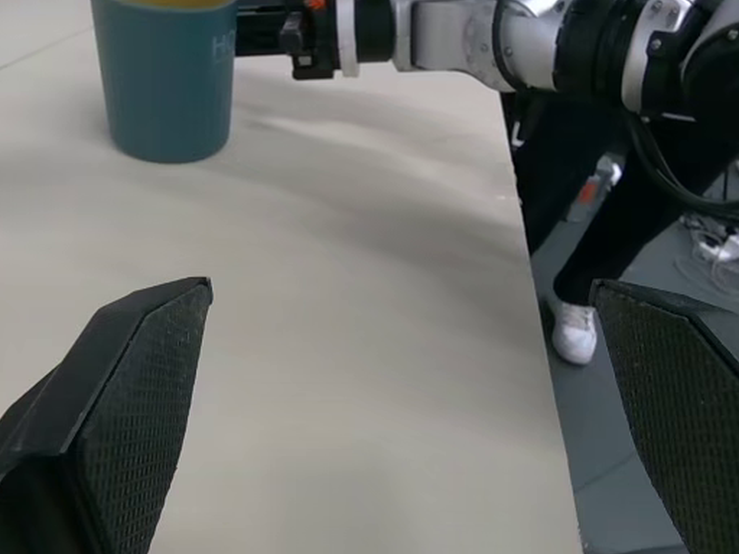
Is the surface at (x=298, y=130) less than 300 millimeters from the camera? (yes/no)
No.

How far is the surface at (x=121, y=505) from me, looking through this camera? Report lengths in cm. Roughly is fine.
7 centimeters.

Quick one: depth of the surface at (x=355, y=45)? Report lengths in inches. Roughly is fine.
14 inches.

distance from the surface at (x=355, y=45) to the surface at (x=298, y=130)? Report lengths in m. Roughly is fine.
0.08 meters.

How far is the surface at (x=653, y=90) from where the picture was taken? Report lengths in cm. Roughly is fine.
30 centimeters.

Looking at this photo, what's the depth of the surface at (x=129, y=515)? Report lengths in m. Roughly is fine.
0.07 meters.

